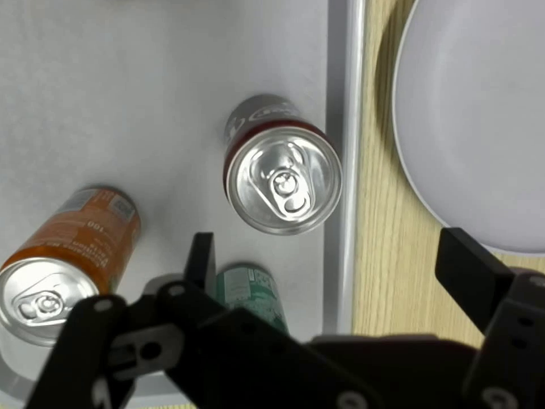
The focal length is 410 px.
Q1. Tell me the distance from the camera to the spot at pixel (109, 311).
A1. Approximately 101 mm

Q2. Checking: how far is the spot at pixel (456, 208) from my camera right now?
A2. Approximately 323 mm

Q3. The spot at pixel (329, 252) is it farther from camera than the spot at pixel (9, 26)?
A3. Yes

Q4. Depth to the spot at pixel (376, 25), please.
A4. Approximately 273 mm

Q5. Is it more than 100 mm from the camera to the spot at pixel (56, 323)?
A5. Yes

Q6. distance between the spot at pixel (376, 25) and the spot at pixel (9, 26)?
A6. Approximately 230 mm

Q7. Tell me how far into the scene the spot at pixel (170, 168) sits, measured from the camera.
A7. Approximately 288 mm

